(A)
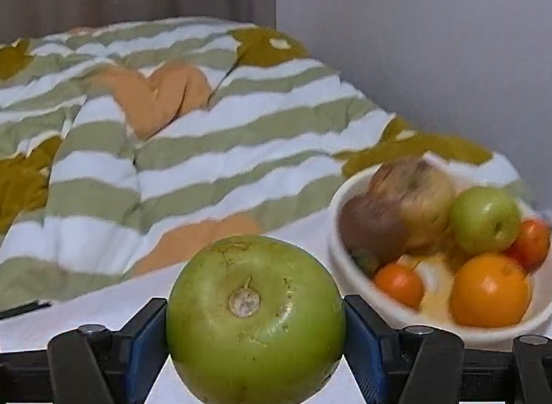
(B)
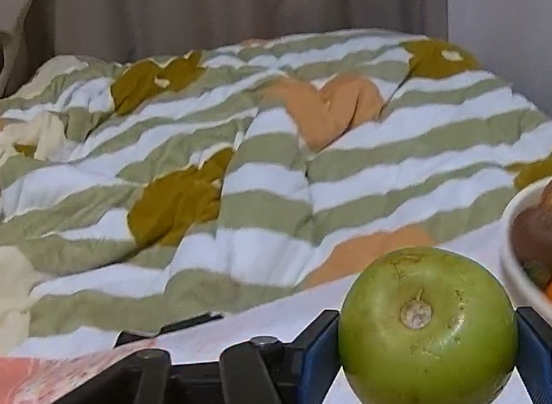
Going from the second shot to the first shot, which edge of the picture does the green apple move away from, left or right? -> right
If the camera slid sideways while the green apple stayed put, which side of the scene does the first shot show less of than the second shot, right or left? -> left
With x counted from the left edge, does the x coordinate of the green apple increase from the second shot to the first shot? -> no
